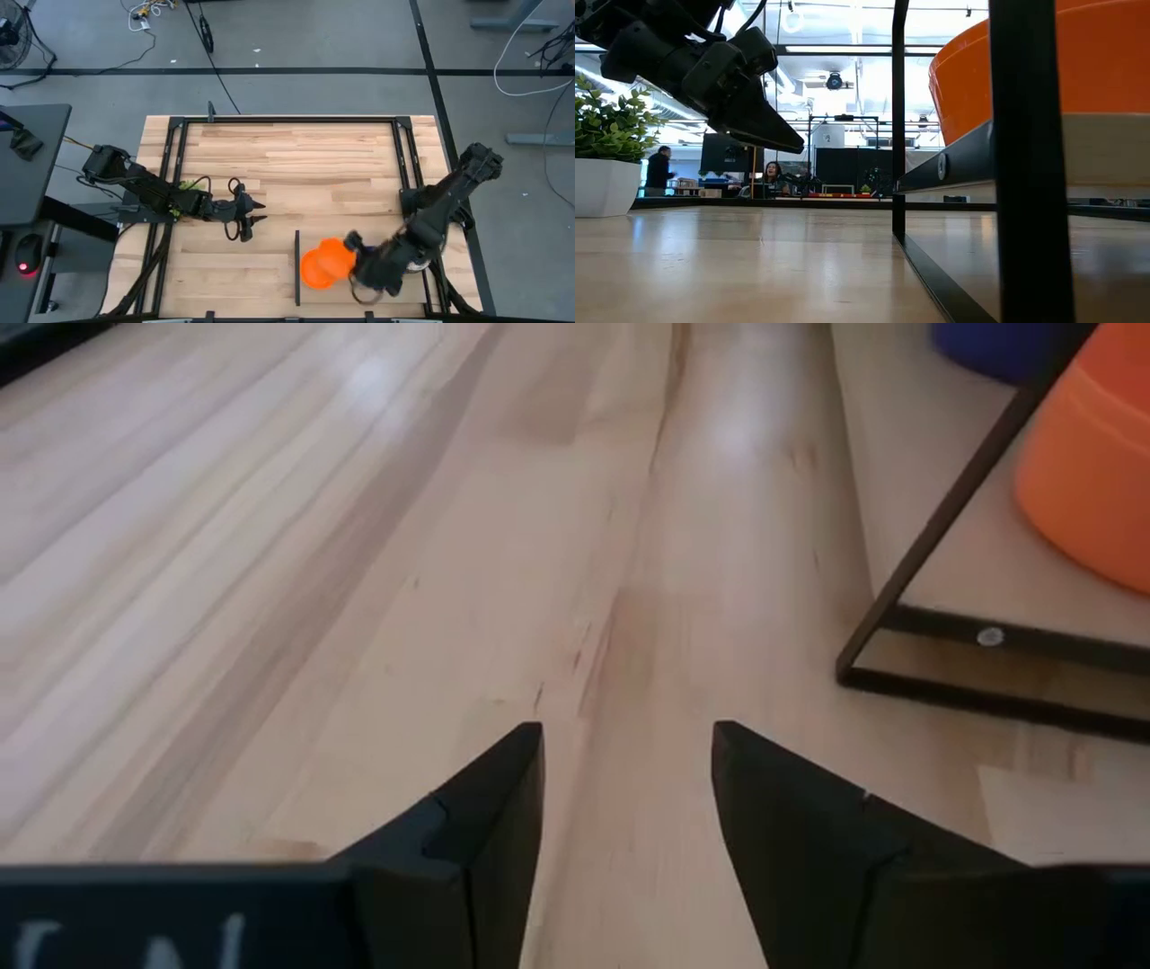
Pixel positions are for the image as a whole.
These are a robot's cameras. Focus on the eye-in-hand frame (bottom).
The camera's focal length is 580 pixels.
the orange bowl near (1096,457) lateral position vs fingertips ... 15.5 cm to the right.
